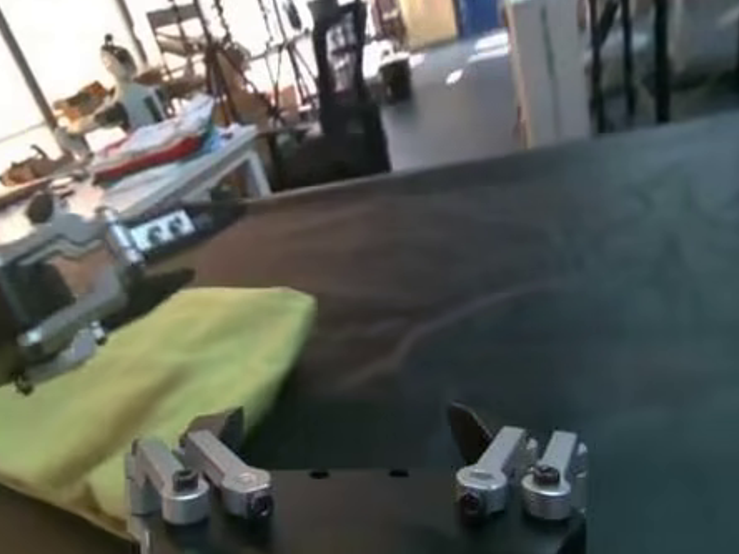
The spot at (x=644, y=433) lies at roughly 262 mm from the camera.
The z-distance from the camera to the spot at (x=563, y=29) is 1121 mm.
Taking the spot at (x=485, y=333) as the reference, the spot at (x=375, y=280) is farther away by 101 mm.
